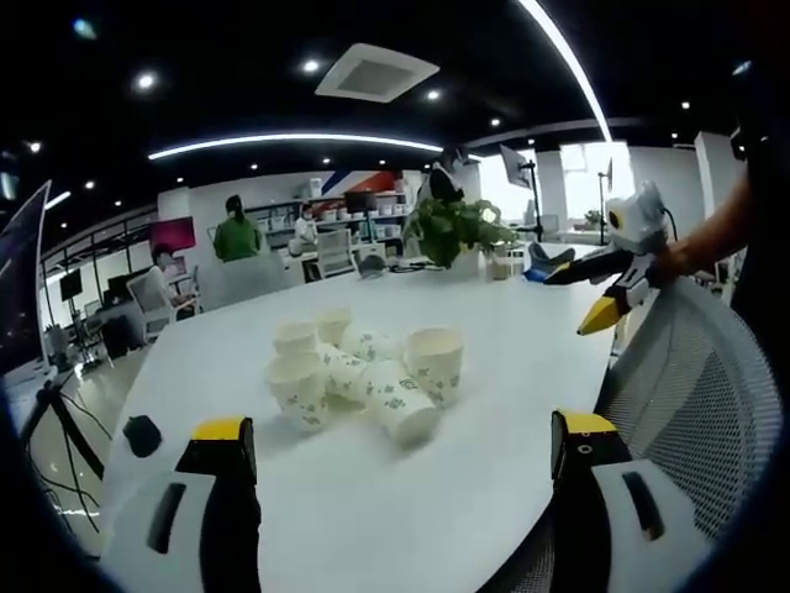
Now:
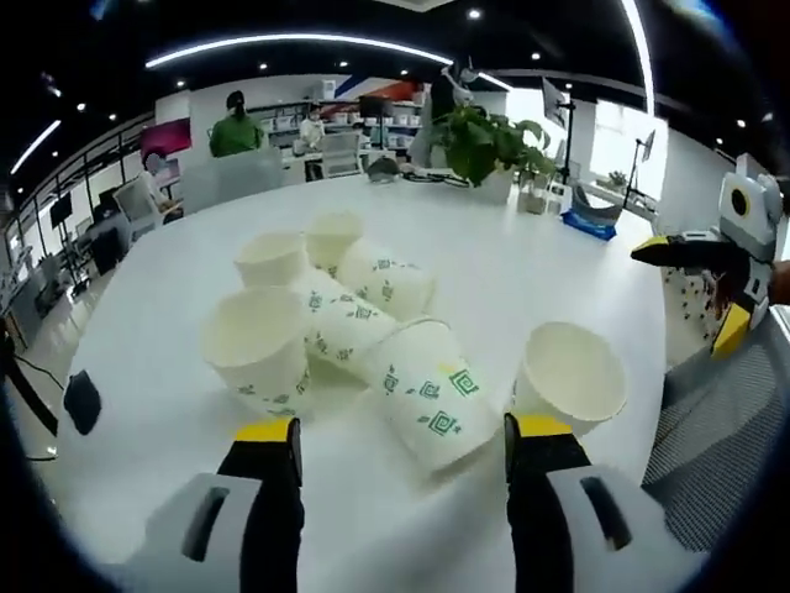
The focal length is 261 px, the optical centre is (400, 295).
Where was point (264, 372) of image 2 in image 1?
[302, 387]
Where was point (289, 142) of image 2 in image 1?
[285, 242]
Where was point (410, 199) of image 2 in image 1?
[397, 287]
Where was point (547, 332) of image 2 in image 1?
[455, 353]
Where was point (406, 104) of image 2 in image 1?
[389, 194]
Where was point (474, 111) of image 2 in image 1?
[438, 203]
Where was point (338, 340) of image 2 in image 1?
[342, 378]
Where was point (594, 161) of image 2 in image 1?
[569, 207]
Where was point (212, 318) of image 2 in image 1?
[269, 366]
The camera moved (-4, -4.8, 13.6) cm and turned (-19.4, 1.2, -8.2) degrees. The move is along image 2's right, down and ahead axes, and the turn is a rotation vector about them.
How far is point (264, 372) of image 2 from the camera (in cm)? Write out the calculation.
Same point in image 1: (302, 387)
Lens distortion: too large to triangulate
Estimated depth: about 12.2 cm
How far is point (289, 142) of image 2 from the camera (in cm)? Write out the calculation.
Same point in image 1: (285, 242)
Lens distortion: too large to triangulate
Estimated depth: about 416.7 cm
